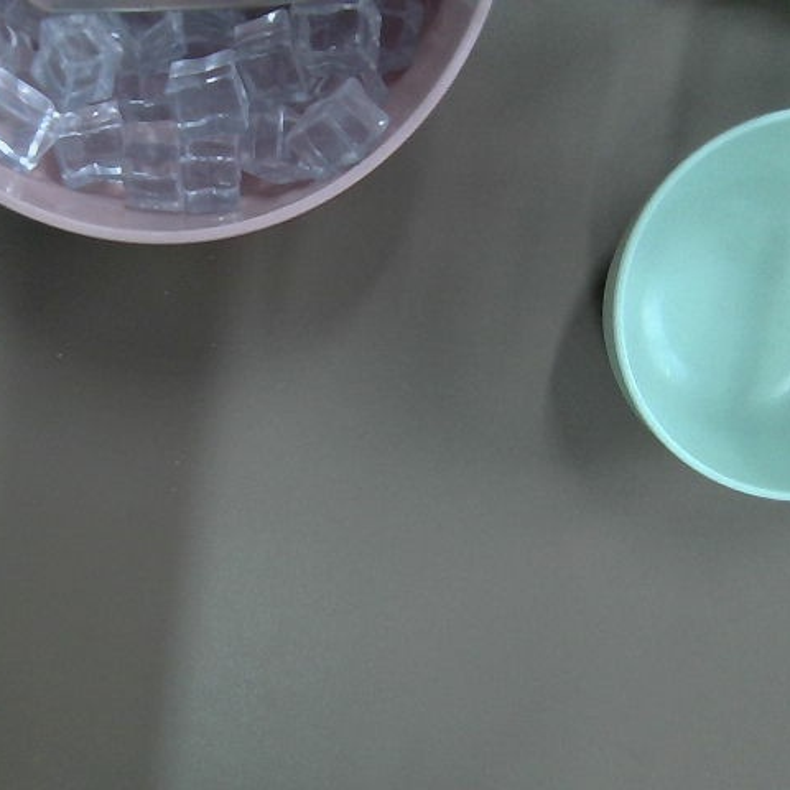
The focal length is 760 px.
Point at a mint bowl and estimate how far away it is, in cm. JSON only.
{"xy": [739, 313], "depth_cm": 31.0}
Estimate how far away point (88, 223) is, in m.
0.226
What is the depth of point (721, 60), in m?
0.306
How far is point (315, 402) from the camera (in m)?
0.321
